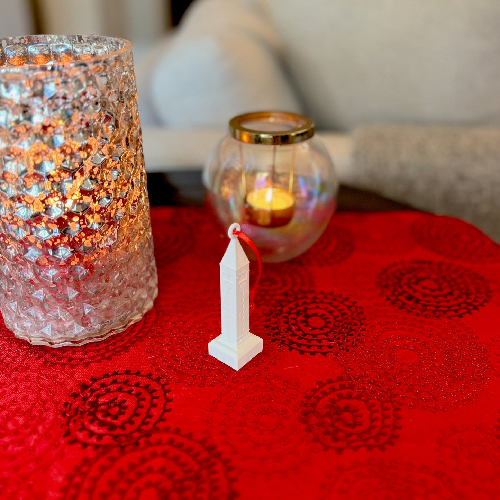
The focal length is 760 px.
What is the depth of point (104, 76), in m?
0.454
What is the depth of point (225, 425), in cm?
45.5
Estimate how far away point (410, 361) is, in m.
0.498
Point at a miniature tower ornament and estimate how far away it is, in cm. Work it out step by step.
Location: (235, 309)
Endpoints: (234, 224), (235, 369)
Size in pixels = √((235 − 234)² + (369 − 224)²) = 145 px
Actual size ≈ 9.3 cm
Distance from the camera = focal length × actual size / size in pixels = 760 × 9.3 / 145 = 48.7 cm
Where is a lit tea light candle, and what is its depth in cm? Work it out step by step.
Location: (269, 207)
Endpoints: (246, 208), (293, 206)
Size in pixels = √((293 − 246)² + (208 − 206)²) = 47 px
Actual size ≈ 3.7 cm
Distance from the camera = focal length × actual size / size in pixels = 760 × 3.7 / 47 = 59.8 cm
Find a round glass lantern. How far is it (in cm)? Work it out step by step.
Location: (273, 182)
Endpoints: (251, 113), (296, 255)
Size in pixels = √((296 − 251)² + (255 − 113)²) = 149 px
Actual size ≈ 11.9 cm
Distance from the camera = focal length × actual size / size in pixels = 760 × 11.9 / 149 = 60.7 cm
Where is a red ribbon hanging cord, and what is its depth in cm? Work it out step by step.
Location: (258, 262)
Endpoints: (241, 231), (254, 306)
Size in pixels = √((254 − 241)² + (306 − 231)²) = 76 px
Actual size ≈ 5.0 cm
Distance from the camera = focal length × actual size / size in pixels = 760 × 5.0 / 76 = 50.0 cm
